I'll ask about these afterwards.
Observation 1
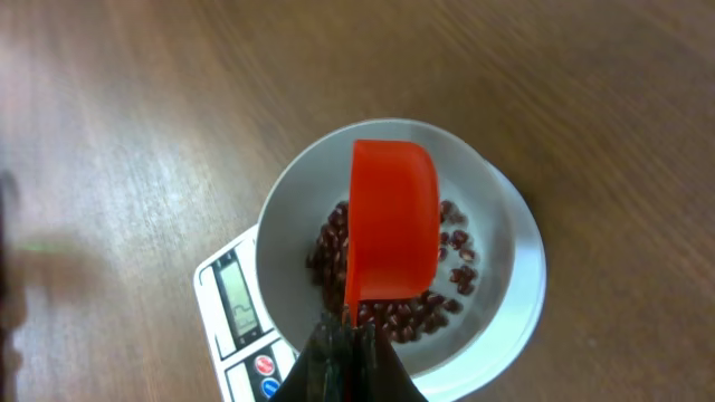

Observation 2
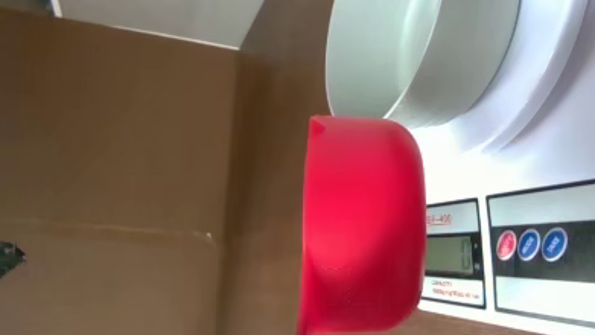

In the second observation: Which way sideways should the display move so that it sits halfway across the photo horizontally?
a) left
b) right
a) left
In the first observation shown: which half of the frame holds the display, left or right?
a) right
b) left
b) left
